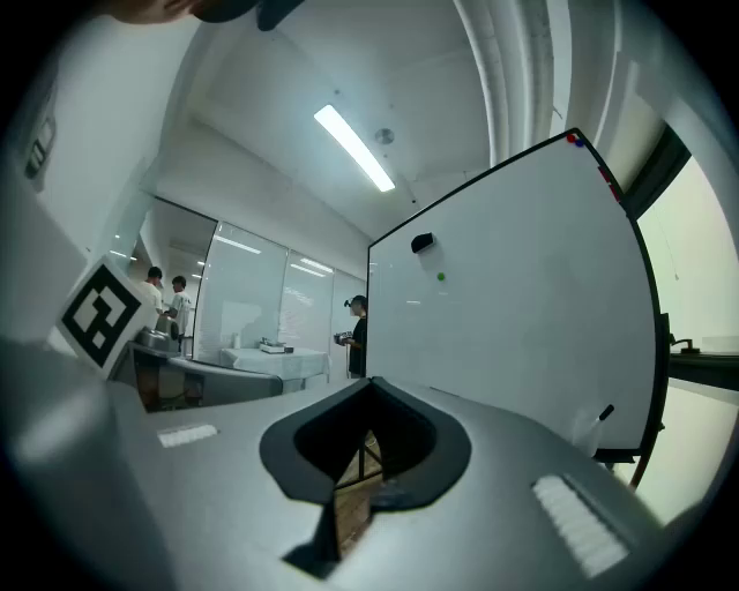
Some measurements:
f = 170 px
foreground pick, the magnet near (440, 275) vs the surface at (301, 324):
magnet near (440, 275)
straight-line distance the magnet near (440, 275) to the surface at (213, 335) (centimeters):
245.0
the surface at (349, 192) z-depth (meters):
2.710
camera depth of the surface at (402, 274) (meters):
0.852
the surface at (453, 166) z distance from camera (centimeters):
184.0
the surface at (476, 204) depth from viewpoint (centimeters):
54.6
